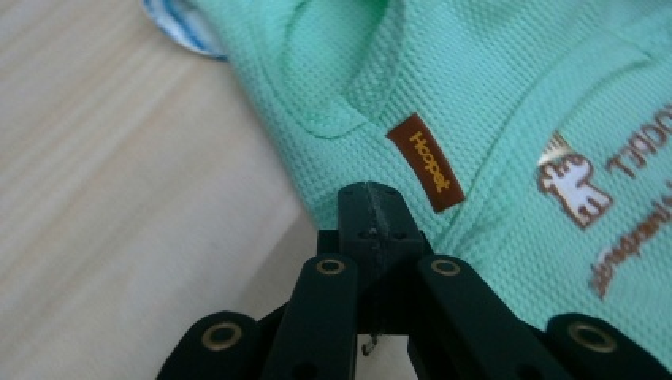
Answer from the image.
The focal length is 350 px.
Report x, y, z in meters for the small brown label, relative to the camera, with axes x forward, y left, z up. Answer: 0.101, -0.022, 0.015
